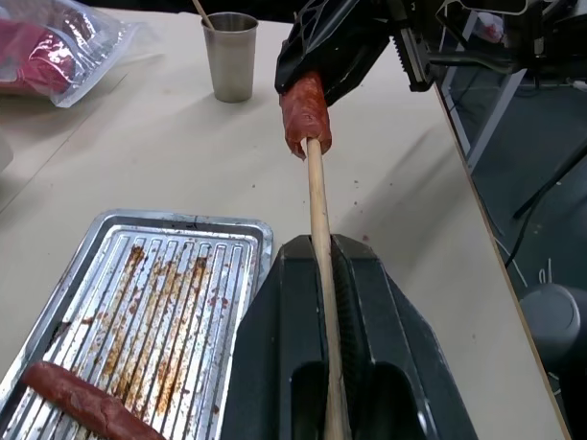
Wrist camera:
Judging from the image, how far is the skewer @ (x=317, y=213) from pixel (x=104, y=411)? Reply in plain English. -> My estimate is 0.165 m.
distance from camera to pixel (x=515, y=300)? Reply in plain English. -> It's roughly 0.274 m from the lens.
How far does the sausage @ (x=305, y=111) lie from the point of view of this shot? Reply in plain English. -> That's 0.141 m.
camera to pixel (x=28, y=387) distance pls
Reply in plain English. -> Estimated at 0.197 m.
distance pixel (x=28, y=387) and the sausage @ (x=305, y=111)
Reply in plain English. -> ~0.206 m
